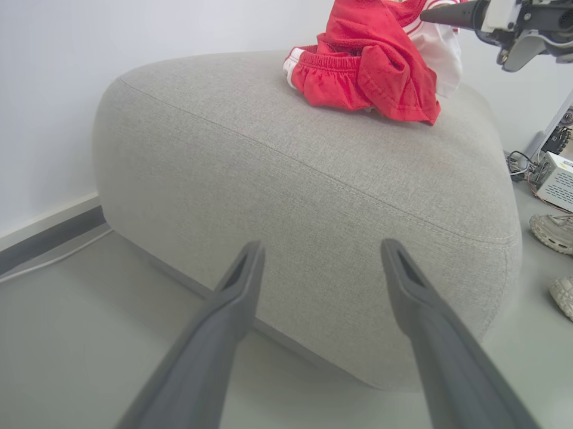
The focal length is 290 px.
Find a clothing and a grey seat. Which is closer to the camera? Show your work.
Clothing: at (375, 71), depth ≈ 32.4 cm
Grey seat: at (304, 167), depth ≈ 29.1 cm
Depths: 29.1 < 32.4
Closer to the camera: grey seat
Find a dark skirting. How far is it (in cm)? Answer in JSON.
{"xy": [18, 250], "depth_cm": 47.6}
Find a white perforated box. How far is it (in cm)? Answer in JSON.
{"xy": [572, 181], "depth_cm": 116.4}
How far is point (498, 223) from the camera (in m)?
0.286
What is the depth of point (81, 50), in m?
0.427
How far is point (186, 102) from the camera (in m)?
0.322
